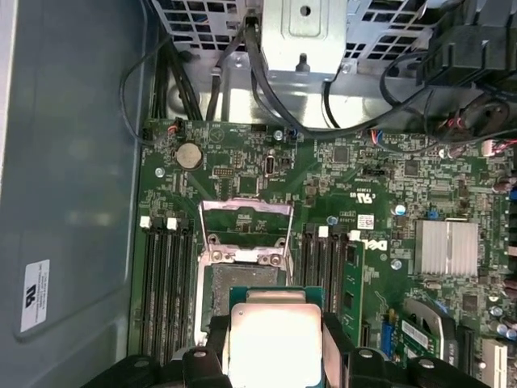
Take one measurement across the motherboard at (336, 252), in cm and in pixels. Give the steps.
Physical size ≈ 30.1 cm
Opposite edges: (135, 238), (508, 265)
Size in the image = √((508 - 135)² + (265 - 238)²) = 374 px
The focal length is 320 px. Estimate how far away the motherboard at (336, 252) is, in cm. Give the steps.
Depth = focal length · physical size / size in the image = 320 · 30.1 / 374 = 25.8 cm
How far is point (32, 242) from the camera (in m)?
0.143
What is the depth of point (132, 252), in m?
0.255
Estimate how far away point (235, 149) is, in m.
0.261
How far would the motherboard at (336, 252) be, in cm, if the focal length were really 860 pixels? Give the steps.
Depth = focal length · physical size / size in the image = 860 · 30.1 / 374 = 69.2 cm
